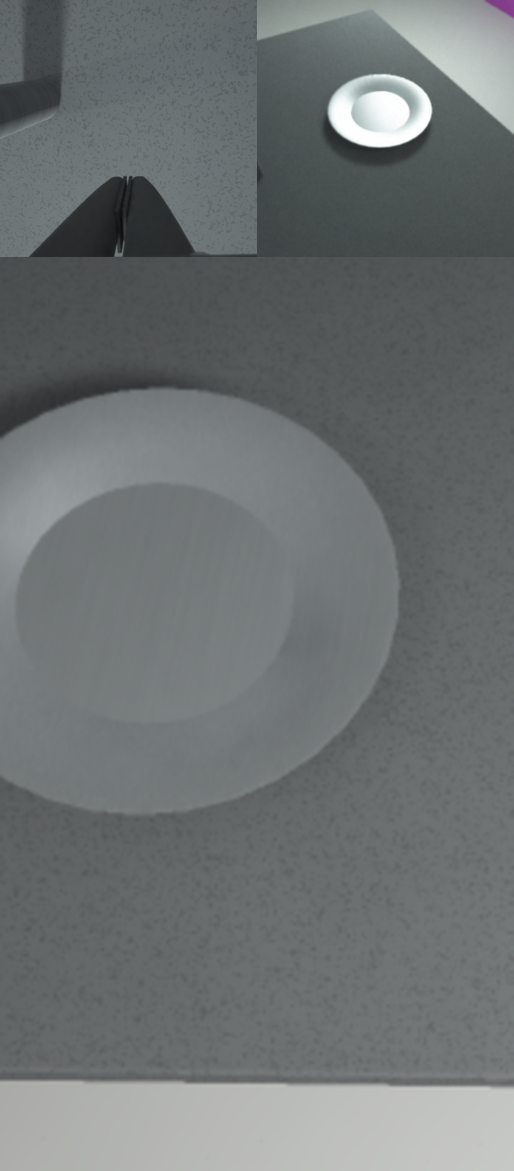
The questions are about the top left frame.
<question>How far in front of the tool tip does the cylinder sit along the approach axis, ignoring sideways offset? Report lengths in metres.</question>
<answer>0.025 metres.</answer>
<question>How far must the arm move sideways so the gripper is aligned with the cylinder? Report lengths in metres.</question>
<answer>Left by 0.059 metres.</answer>
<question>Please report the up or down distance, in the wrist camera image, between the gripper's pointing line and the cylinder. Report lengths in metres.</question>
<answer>Up by 0.032 metres.</answer>
